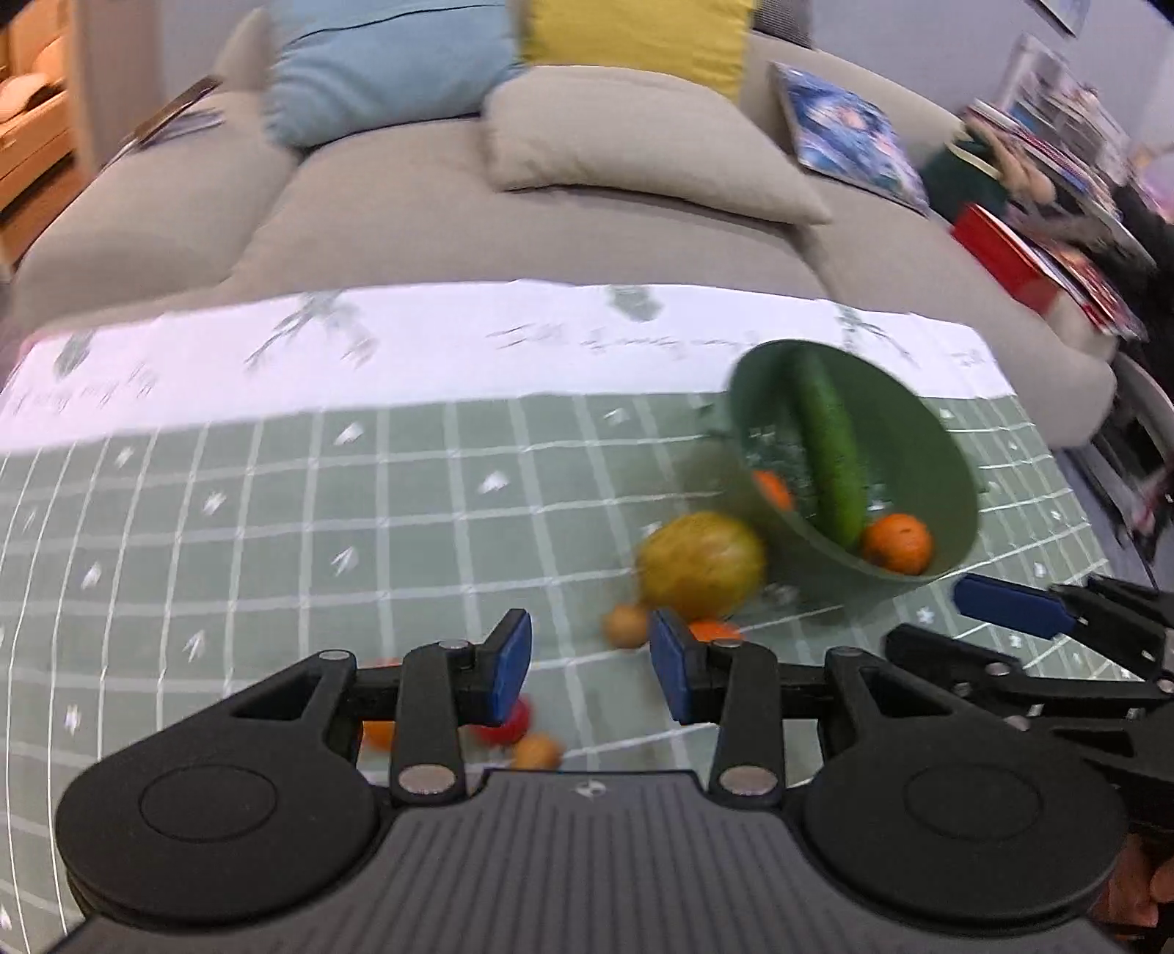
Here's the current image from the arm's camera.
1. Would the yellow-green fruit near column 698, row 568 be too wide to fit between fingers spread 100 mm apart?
No.
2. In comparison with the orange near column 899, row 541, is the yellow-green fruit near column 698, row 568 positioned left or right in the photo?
left
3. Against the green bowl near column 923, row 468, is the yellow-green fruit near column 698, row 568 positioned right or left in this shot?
left
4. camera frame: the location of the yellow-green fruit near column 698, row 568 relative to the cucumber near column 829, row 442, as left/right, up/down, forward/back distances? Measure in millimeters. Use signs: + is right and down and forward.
[-105, +72, -69]
